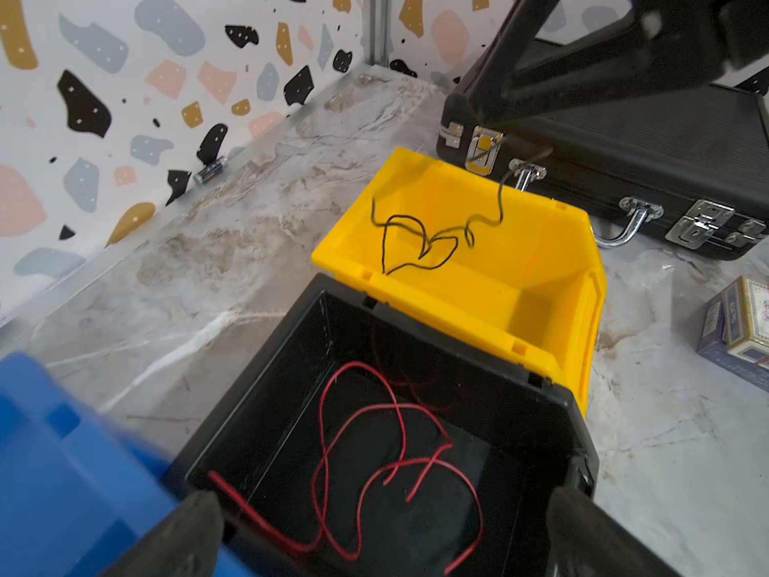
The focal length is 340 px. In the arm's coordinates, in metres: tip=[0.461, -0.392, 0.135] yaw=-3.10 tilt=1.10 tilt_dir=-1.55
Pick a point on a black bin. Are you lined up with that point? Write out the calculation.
Black bin: pixel (510, 417)
Where the gripper would land if lowered straight down: (373, 542)
Offset right in the picture ≈ 0.070 m
Offset up in the picture ≈ 0.049 m
Picture right, in the arm's axes = (cos(yaw), sin(yaw)) = (cos(-3.10), sin(-3.10)) = (-0.999, -0.042)
Picture up, in the arm's axes = (-sin(yaw), cos(yaw)) = (0.042, -0.999)
Move = offset right × picture right + offset up × picture up = 0.070 × (-0.999, -0.042) + 0.049 × (0.042, -0.999) = (-0.068, -0.052) m
Goal = tip + move = (0.461, -0.392) + (-0.068, -0.052) = (0.393, -0.444) m
Distance to move = √((-0.068)² + (-0.052)²) = 0.086 m
Lined up (within 0.02 m)? 0.086 ≥ 0.02, so no
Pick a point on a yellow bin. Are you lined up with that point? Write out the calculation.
Yellow bin: pixel (513, 295)
Where the gripper would land if lowered straight down: (373, 542)
Offset right in the picture ≈ 0.109 m
Offset up in the picture ≈ 0.156 m
Picture right, in the arm's axes = (cos(yaw), sin(yaw)) = (cos(-3.10), sin(-3.10)) = (-0.999, -0.042)
Picture up, in the arm's axes = (-sin(yaw), cos(yaw)) = (0.042, -0.999)
Move = offset right × picture right + offset up × picture up = 0.109 × (-0.999, -0.042) + 0.156 × (0.042, -0.999) = (-0.102, -0.160) m
Goal = tip + move = (0.461, -0.392) + (-0.102, -0.160) = (0.359, -0.552) m
Distance to move = √((-0.102)² + (-0.160)²) = 0.190 m
Lined up (within 0.02 m)? 0.190 ≥ 0.02, so no
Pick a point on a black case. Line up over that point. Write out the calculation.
Black case: pixel (681, 148)
Where the gripper would land if lowered straight down: (373, 542)
Offset right in the picture ≈ 0.263 m
Offset up in the picture ≈ 0.269 m
Picture right, in the arm's axes = (cos(yaw), sin(yaw)) = (cos(-3.10), sin(-3.10)) = (-0.999, -0.042)
Picture up, in the arm's axes = (-sin(yaw), cos(yaw)) = (0.042, -0.999)
Move = offset right × picture right + offset up × picture up = 0.263 × (-0.999, -0.042) + 0.269 × (0.042, -0.999) = (-0.251, -0.280) m
Goal = tip + move = (0.461, -0.392) + (-0.251, -0.280) = (0.210, -0.672) m
Distance to move = √((-0.251)² + (-0.280)²) = 0.376 m
Lined up before the move (within 0.02 m)? 0.376 ≥ 0.02, so no
